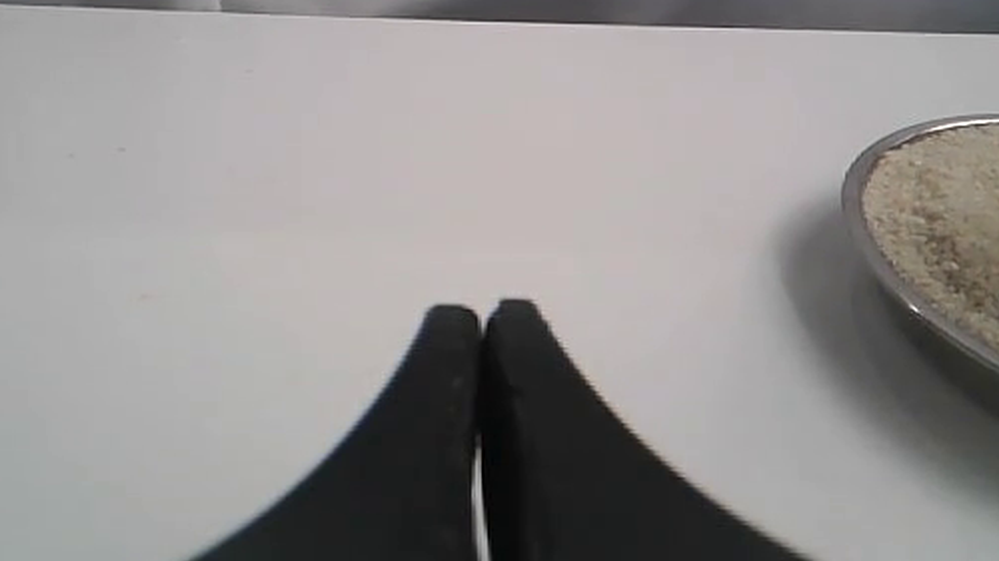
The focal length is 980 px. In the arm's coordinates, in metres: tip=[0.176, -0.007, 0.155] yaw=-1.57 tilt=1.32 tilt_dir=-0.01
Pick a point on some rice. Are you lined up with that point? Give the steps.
Rice: pixel (978, 214)
Where the gripper would land if it went straight down: below the image
Gap right in the image ≈ 0.228 m
Gap up in the image ≈ 0.263 m
Image right, in the arm's axes = (cos(yaw), sin(yaw)) = (cos(-1.57), sin(-1.57)) = (0.001, -1.000)
Image up, in the arm's axes = (-sin(yaw), cos(yaw)) = (1.000, 0.001)
Move = gap right × image right + gap up × image up = 0.228 × (0.001, -1.000) + 0.263 × (1.000, 0.001) = (0.263, -0.228) m
New position = tip + move = (0.176, -0.007) + (0.263, -0.228) = (0.439, -0.235) m
Distance to move = √(0.263² + (-0.228)²) = 0.348 m
Lined up (within 0.02 m)? 0.348 ≥ 0.02, so no
